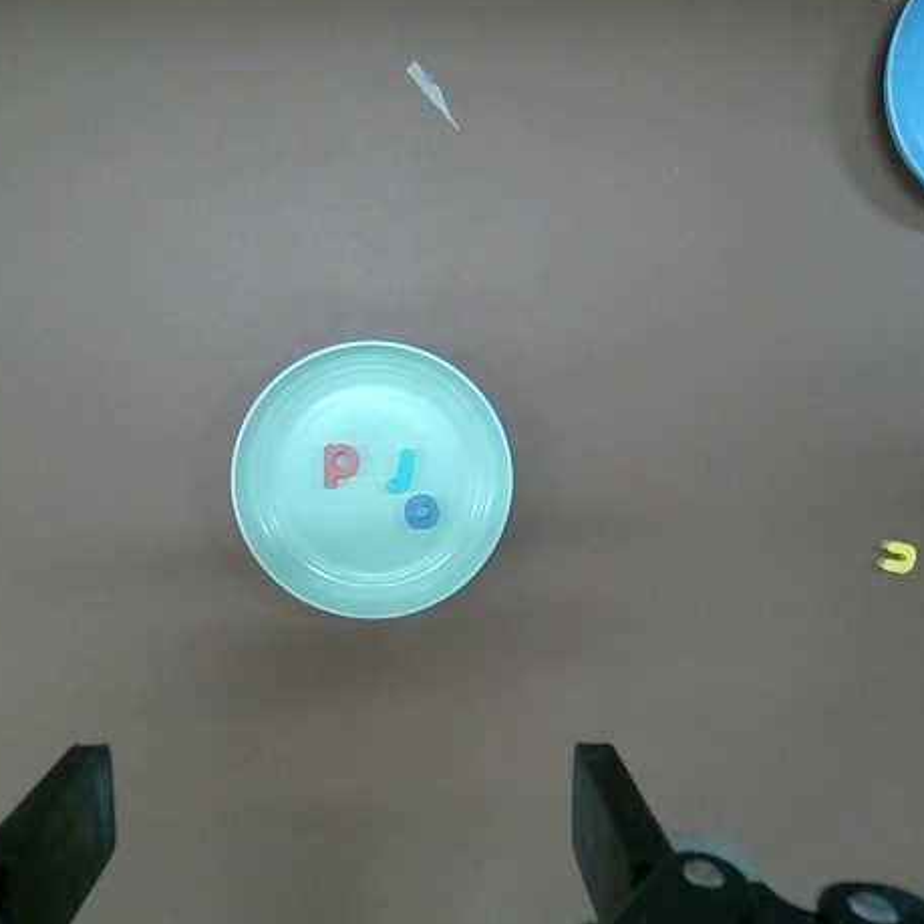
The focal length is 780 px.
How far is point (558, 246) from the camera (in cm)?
55.9
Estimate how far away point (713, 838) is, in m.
0.617
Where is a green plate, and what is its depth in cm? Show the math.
Position in the image: (373, 468)
Edges: (232, 480), (512, 480)
Size in the image = 512 - 232 = 280 px
Physical size ~ 19.7 cm
Depth = focal length * physical size / size in the image = 780 * 19.7 / 280 = 54.9 cm
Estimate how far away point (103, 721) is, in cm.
58.7
